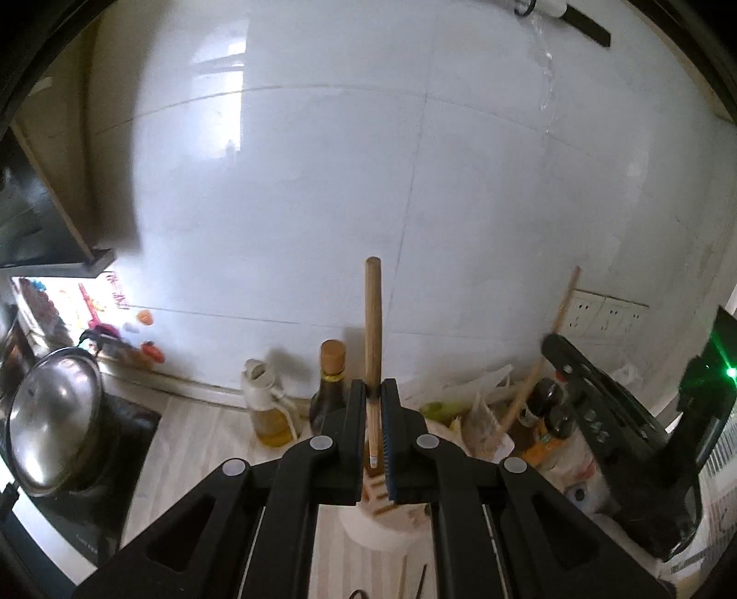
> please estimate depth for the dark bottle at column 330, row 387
Somewhere near 14.6 inches.
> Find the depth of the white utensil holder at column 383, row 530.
The white utensil holder at column 383, row 530 sits about 8.6 inches away.
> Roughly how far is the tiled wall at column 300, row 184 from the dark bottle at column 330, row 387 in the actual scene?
Roughly 10.1 inches in a straight line.
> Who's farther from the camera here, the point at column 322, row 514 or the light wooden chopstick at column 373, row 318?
The farther one is the point at column 322, row 514.
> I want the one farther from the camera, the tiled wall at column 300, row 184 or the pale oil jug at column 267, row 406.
My answer is the pale oil jug.
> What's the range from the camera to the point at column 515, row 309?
It's roughly 14.4 inches from the lens.
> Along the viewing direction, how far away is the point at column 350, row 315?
It's about 14.7 inches away.
